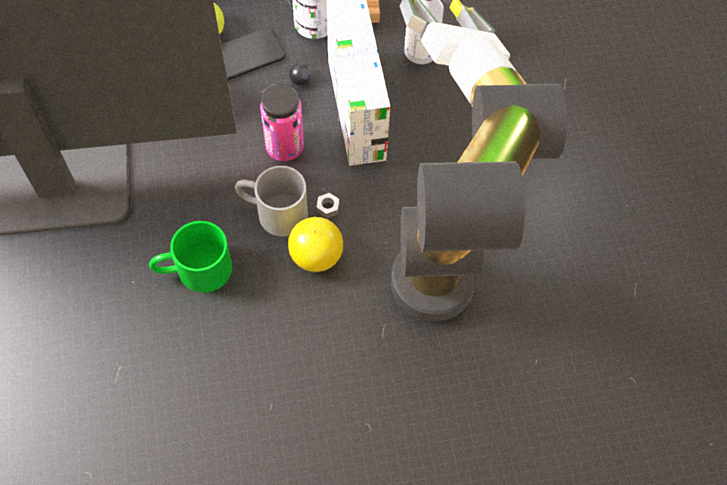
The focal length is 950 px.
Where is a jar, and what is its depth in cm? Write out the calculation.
Position in the image: (282, 122)
Edge pixels: (263, 123), (301, 121)
Apparent span = √((301 − 263)² + (123 − 121)²) = 38 px
Physical span ≈ 5.9 cm
Depth = focal length × physical span / apparent span = 950 × 5.9 / 38 = 147.5 cm
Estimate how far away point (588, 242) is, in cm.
147.9
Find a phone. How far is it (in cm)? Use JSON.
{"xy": [251, 52], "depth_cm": 162.4}
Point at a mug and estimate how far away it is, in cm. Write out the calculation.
Position in the image: (198, 254)
Edge pixels: (171, 241), (231, 271)
Apparent span = √((231 − 171)² + (271 − 241)²) = 67 px
Physical span ≈ 9.9 cm
Depth = focal length × physical span / apparent span = 950 × 9.9 / 67 = 140.4 cm
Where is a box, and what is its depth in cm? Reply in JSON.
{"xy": [357, 81], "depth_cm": 142.4}
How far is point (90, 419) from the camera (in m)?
1.337
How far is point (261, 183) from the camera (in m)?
1.440
